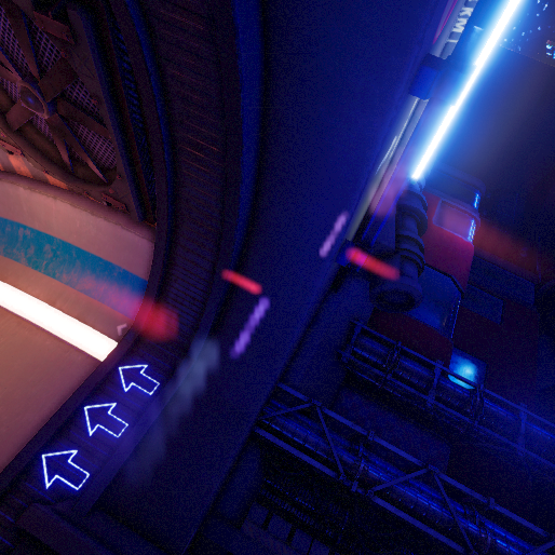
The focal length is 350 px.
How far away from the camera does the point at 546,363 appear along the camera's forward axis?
136 ft

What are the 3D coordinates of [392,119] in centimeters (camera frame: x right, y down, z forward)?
(201, -276, 589)

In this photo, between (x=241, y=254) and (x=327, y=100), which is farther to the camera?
(x=241, y=254)

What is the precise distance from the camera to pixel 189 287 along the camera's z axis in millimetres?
11307

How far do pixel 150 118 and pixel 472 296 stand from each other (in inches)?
1449

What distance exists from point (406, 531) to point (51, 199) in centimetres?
1798

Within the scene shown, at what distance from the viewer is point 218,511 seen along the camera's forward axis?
13502mm

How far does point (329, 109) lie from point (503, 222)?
62492mm

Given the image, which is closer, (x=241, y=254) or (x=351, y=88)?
(x=351, y=88)

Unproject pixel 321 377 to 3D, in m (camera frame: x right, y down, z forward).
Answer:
(2.32, 5.19, 17.94)

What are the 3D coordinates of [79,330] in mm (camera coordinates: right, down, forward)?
(-7224, 1950, 13161)

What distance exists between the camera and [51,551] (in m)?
8.55

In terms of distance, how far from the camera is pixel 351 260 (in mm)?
10144

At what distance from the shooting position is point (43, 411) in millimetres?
11201

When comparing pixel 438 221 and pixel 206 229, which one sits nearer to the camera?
pixel 206 229

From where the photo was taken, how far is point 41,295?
13.4m

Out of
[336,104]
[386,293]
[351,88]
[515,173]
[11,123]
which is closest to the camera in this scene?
[351,88]

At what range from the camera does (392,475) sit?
45.0 ft

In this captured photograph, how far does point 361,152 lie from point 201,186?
4286 mm

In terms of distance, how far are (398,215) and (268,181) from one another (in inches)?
495

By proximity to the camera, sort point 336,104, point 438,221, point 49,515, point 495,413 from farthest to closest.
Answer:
point 438,221, point 495,413, point 49,515, point 336,104

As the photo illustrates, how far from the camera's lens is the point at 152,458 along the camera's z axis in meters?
10.2

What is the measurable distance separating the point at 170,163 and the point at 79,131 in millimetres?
3112
